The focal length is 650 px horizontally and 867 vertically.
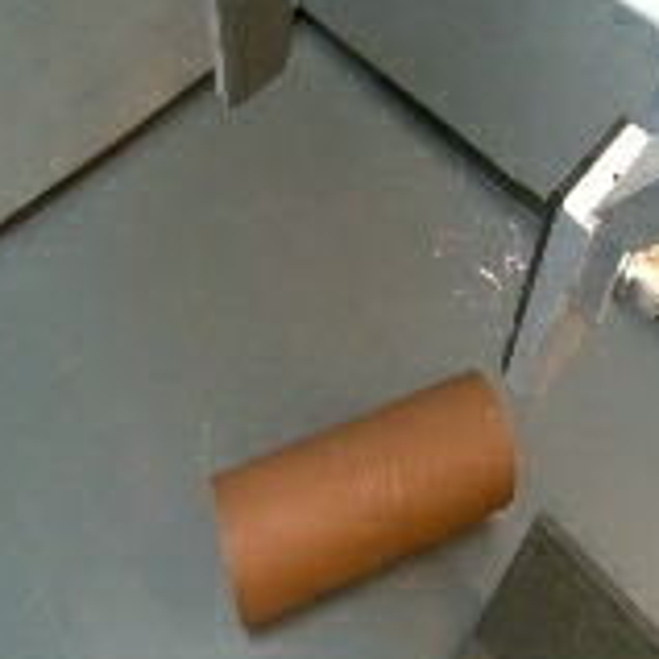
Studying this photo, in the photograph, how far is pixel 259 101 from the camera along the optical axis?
0.36m

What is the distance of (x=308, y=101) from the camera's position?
361 mm

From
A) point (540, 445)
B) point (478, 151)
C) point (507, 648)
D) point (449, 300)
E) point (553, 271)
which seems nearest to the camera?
point (553, 271)

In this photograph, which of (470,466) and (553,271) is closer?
(553,271)

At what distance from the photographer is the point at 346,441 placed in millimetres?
220

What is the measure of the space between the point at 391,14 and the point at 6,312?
0.749ft

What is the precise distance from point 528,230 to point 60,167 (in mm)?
232

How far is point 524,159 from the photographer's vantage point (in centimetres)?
31.7

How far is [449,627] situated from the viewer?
0.23m

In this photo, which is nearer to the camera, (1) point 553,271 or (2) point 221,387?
(1) point 553,271

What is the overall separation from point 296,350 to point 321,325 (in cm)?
1.5

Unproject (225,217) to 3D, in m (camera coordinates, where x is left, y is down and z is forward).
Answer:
(0.051, -0.041, 0.320)

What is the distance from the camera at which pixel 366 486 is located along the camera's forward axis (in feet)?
0.70

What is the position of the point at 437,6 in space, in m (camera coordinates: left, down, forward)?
(-0.057, -0.129, 0.342)

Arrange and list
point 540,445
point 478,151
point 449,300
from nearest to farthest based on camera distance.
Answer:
point 540,445 < point 449,300 < point 478,151

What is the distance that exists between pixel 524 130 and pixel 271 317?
142 mm

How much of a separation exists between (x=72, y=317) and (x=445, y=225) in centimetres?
17.8

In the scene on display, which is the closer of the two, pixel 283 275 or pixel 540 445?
pixel 540 445

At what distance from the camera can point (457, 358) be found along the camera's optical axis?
28.2cm

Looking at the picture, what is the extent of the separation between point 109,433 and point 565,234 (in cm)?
20.6

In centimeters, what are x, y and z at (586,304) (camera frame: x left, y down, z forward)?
(-4.7, -0.3, 11.8)

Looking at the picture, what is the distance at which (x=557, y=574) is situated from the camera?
0.20 metres

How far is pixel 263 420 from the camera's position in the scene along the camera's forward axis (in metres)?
0.27
